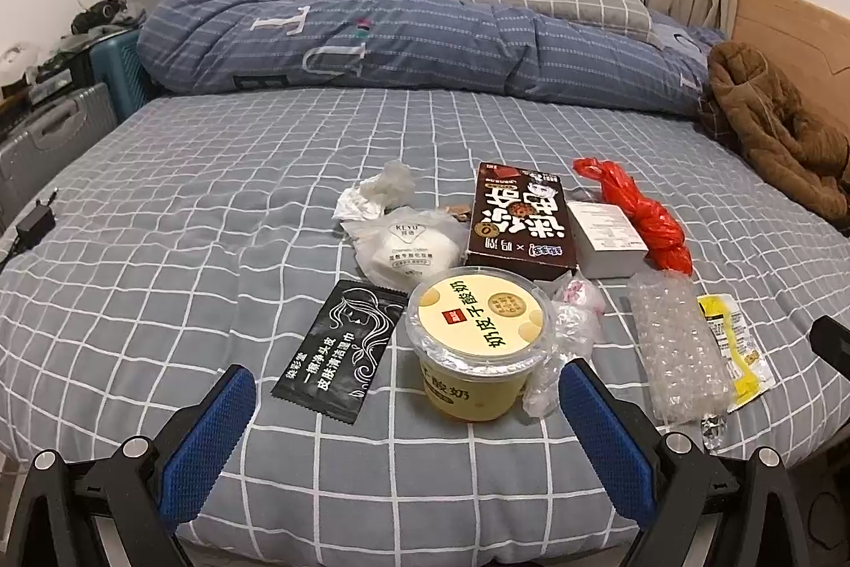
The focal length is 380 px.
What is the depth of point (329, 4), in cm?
72.7
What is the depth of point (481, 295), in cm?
22.4
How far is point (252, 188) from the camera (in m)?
0.440
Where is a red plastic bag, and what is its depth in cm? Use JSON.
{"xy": [659, 230], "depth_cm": 32.2}
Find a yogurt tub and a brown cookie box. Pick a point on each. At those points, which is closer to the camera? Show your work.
Yogurt tub: at (481, 327), depth ≈ 20.1 cm
Brown cookie box: at (519, 224), depth ≈ 31.3 cm
Compare the depths: 20.1 < 31.3
Closer to the camera: yogurt tub
